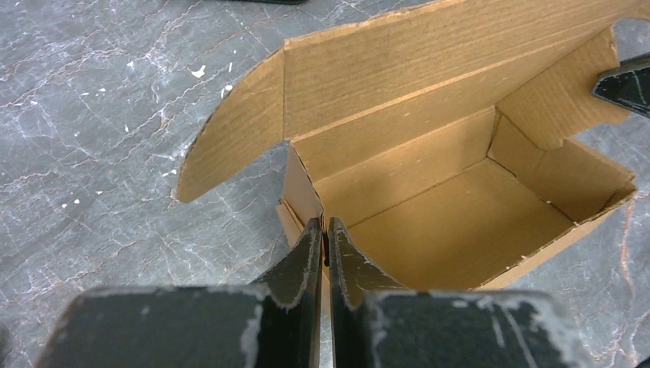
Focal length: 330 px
> Which of the spot at [155, 23] and the spot at [21, 290] is at the front, depth-wise?
the spot at [21, 290]
> Work out how far the spot at [608, 297] is from the camera's viewpoint.
27.6 centimeters
> Is it the case that the spot at [374, 138] is closer to the camera than the spot at [311, 47]? Reply YES or NO.
NO
> Checking: how far is the spot at [477, 206] from my camera right now?
24.5 centimeters
> Looking at this photo, what's the depth of the spot at [217, 95]?
24.1 centimeters
> Could you work out the distance between the spot at [155, 23] and the spot at [217, 95]?
7.1 centimeters
> Quick check: how far is the spot at [374, 138] from the spot at [311, 47]?
9.8 centimeters
> Give me the direct distance from the spot at [608, 297] to the spot at [477, 206].
15.0 centimeters
